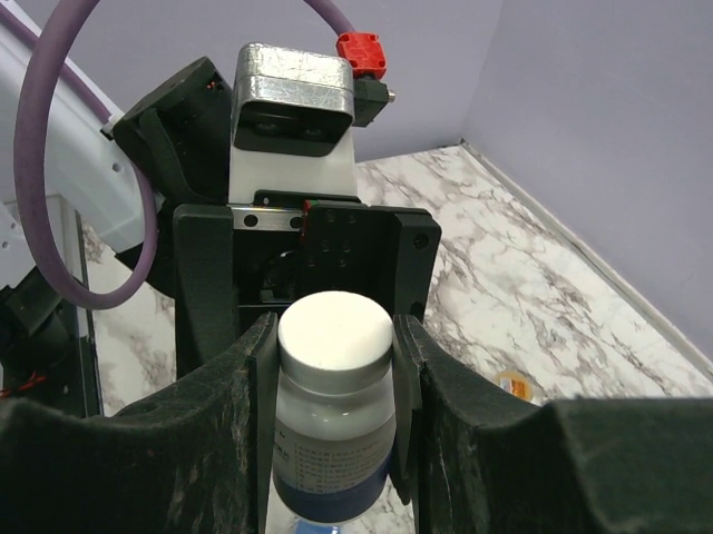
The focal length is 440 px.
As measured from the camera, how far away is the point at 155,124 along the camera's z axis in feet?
0.711

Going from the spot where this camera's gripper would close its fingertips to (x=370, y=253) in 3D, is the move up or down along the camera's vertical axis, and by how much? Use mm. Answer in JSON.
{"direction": "up", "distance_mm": 26}

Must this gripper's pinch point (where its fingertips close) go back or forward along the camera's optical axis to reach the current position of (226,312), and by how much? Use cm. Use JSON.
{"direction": "forward", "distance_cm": 2.2}

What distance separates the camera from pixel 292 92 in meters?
0.151

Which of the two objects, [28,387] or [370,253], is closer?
[370,253]

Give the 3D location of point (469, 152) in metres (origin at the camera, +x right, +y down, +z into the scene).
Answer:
(0.226, -0.237, 0.892)

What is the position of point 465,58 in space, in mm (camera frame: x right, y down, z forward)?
(199, -394, 814)

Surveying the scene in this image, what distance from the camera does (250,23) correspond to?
1.981ft

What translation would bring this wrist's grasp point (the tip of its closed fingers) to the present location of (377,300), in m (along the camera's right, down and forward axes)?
(0.015, -0.003, 0.057)

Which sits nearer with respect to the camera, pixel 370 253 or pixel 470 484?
pixel 470 484

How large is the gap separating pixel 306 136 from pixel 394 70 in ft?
2.157

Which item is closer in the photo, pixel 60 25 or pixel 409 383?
pixel 409 383

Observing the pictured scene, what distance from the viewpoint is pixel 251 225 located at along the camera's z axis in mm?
190

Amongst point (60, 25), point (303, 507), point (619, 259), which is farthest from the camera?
point (619, 259)

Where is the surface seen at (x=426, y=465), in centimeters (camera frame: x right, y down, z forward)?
(1.2, 3.6, 7.9)

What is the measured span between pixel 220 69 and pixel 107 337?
0.399 meters

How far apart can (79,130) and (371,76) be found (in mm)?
175

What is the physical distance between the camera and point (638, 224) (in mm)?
656

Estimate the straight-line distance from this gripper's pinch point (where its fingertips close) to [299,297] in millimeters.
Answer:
64

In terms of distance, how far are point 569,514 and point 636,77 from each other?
2.419ft

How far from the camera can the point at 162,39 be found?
56.9 centimetres

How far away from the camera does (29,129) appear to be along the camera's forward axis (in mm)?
136

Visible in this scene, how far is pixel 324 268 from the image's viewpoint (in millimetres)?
205

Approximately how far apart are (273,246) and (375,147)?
2.310ft

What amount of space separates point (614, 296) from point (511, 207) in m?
0.226

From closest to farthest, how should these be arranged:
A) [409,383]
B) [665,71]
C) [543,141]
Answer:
[409,383]
[665,71]
[543,141]

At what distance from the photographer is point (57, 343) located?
461 millimetres
